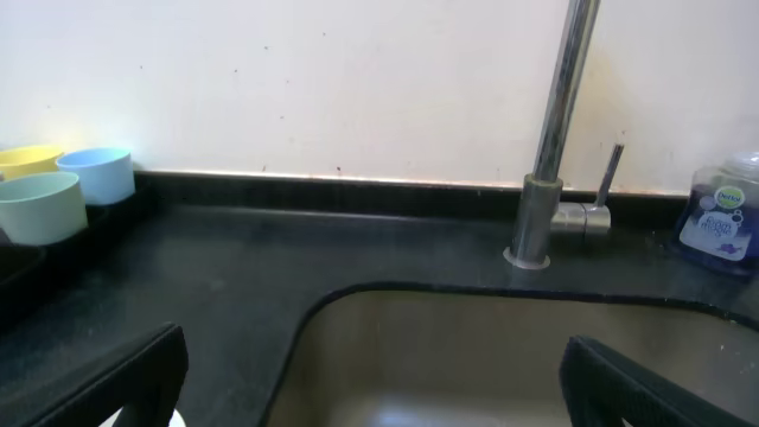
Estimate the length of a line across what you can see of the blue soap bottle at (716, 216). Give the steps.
Physical size ≈ 10.9 cm
Edges: (716, 165), (716, 269)
Apparent size = 269 - 165 = 104 px
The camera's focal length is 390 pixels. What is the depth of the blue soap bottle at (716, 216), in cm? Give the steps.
Distance = focal length * physical size / apparent size = 390 * 10.9 / 104 = 40.9 cm
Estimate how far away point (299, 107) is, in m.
0.470
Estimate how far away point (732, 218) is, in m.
0.383
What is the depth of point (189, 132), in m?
0.494
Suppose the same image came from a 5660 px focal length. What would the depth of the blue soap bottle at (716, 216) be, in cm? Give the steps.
Distance = focal length * physical size / apparent size = 5660 * 10.9 / 104 = 593.2 cm
